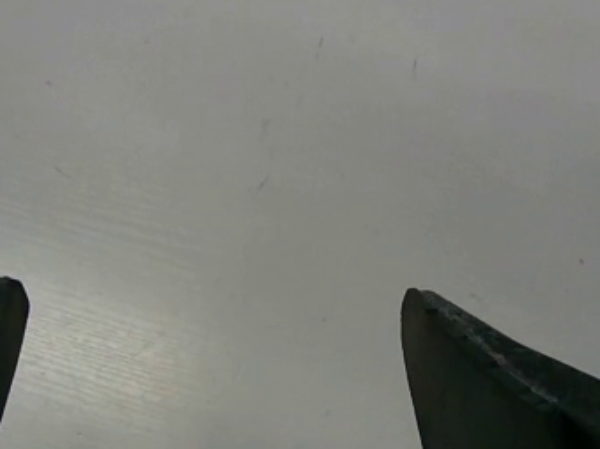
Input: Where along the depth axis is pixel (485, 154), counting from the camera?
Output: 17.8 inches
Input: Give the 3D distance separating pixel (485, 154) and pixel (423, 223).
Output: 2.6 inches
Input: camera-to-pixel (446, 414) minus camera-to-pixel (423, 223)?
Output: -12.2 inches
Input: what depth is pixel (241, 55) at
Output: 17.0 inches
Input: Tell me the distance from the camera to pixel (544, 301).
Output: 17.0 inches
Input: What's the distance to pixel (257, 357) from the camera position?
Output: 15.0 inches
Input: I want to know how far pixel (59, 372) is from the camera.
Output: 14.0 inches
